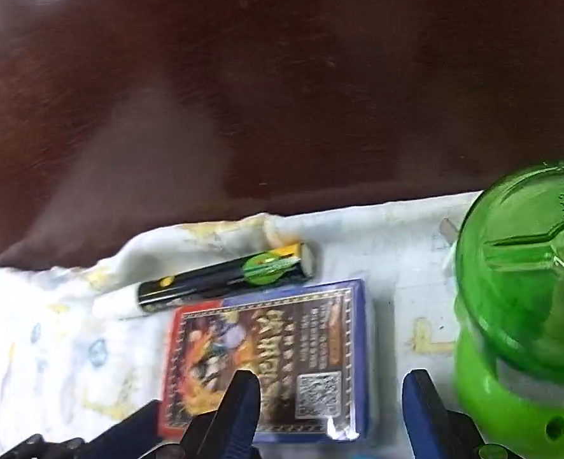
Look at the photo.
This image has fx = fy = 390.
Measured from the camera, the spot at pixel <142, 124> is 130 millimeters away.
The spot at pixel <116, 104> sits 123 millimeters from the camera.
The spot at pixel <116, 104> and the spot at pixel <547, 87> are 134 millimeters apart.
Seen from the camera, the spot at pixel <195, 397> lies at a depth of 135 millimeters.
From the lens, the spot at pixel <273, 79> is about 108 millimeters away.
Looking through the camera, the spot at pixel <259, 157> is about 135 millimeters away.
